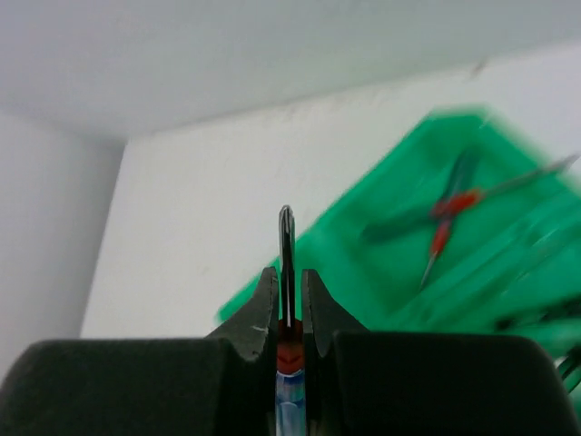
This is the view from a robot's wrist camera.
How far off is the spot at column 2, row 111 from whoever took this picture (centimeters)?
66.0
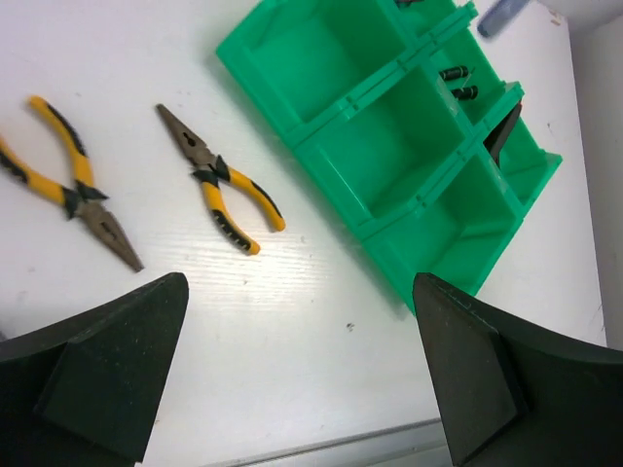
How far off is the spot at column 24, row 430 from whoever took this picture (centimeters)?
6.7
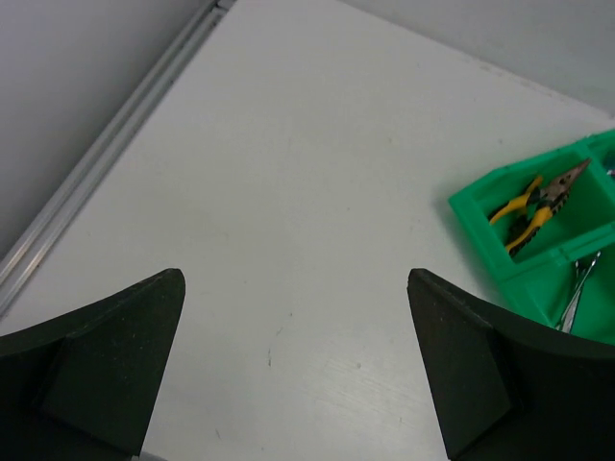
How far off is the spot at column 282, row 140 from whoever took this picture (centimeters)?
49.8
